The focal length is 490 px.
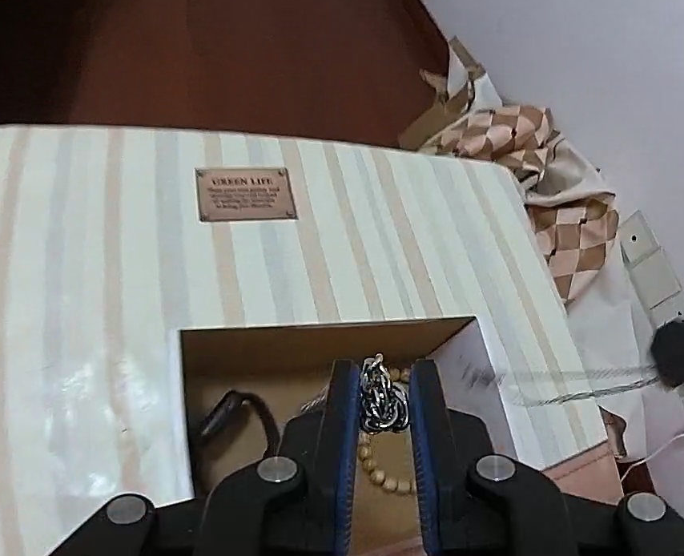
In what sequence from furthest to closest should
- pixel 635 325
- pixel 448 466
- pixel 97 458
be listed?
pixel 635 325 > pixel 97 458 > pixel 448 466

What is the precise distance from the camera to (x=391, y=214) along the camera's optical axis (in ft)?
1.33

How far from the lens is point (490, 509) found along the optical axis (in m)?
0.08

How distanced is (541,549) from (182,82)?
1.14 metres

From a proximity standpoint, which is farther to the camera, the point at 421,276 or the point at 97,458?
the point at 421,276

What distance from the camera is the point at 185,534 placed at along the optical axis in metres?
0.08

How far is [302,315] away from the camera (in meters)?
0.34

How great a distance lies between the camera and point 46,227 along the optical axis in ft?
0.99

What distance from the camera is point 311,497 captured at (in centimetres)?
8.0

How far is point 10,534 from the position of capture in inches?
8.05

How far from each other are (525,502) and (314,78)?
122.0cm

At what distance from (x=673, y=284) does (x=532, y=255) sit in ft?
1.66

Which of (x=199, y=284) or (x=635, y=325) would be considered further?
(x=635, y=325)

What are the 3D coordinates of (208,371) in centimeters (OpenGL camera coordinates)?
(-7.9, -5.6, -28.1)

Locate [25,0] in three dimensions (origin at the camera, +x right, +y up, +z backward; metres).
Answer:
(-0.901, 0.738, -0.991)

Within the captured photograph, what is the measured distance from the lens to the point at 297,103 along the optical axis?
1.10 metres

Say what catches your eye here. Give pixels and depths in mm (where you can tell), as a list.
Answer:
- open white cardboard box (477,365): 287 mm
- brown label (245,192): 369 mm
- chunky silver chain bracelet (380,396)
- striped cloth (58,279): 288 mm
